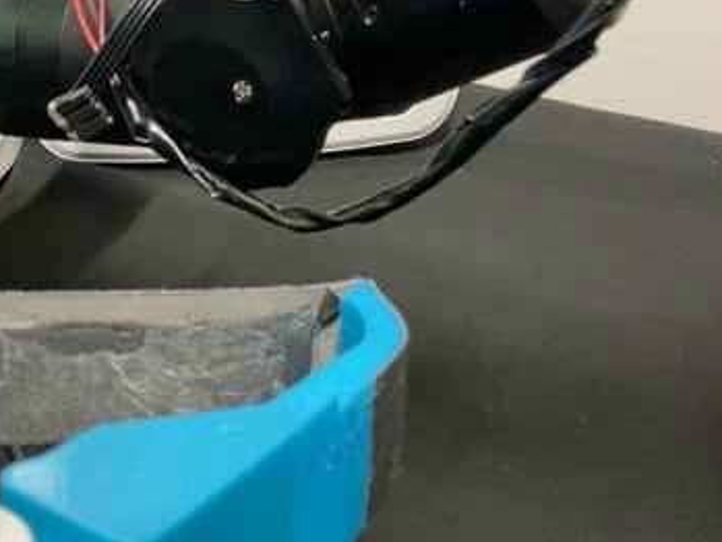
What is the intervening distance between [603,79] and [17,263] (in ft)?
1.40

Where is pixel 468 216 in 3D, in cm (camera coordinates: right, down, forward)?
(6.1, -3.2, 54.1)

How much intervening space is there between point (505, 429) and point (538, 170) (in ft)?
0.80

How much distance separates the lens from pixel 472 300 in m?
0.47

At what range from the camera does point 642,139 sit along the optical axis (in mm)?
645

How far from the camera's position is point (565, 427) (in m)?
0.40

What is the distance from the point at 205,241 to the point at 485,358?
0.16 meters

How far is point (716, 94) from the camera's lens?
654 millimetres

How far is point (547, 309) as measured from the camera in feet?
1.54

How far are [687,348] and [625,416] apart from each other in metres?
0.07

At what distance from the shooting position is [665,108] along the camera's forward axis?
67.0cm

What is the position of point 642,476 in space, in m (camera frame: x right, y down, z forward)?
(0.105, 0.078, 0.380)

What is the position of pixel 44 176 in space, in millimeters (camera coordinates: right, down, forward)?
(-190, -56, 535)

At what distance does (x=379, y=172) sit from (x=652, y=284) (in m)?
0.17

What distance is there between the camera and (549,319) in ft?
1.52

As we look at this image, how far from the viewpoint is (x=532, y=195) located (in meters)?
0.57

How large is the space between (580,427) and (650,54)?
1.142ft

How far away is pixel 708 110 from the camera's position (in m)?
0.66
